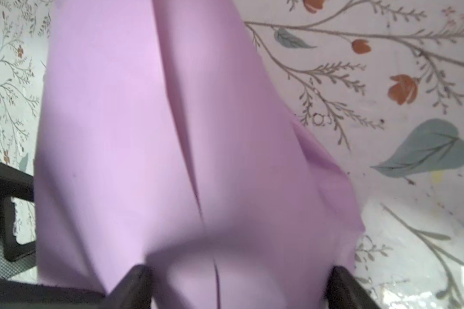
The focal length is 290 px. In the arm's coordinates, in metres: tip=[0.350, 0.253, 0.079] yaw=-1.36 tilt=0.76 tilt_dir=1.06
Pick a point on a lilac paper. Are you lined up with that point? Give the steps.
Lilac paper: pixel (188, 180)
Going straight down, the gripper lands at: (236, 282)
Error right in the picture ≈ -0.003 m
Error up in the picture ≈ 0.033 m
Picture right, in the arm's axes = (cos(yaw), sin(yaw)) = (cos(-1.36), sin(-1.36)) = (0.209, -0.978)
Picture up, in the arm's axes = (-sin(yaw), cos(yaw)) = (0.978, 0.209)
Move = error right · picture right + error up · picture up = -0.003 · (0.209, -0.978) + 0.033 · (0.978, 0.209) = (0.032, 0.010) m
New position = tip + move = (0.350, 0.253) + (0.032, 0.010) = (0.382, 0.263) m
Distance to move = √(0.032² + 0.010²) = 0.034 m
Lined up (within 0.02 m)? 0.034 ≥ 0.02, so no
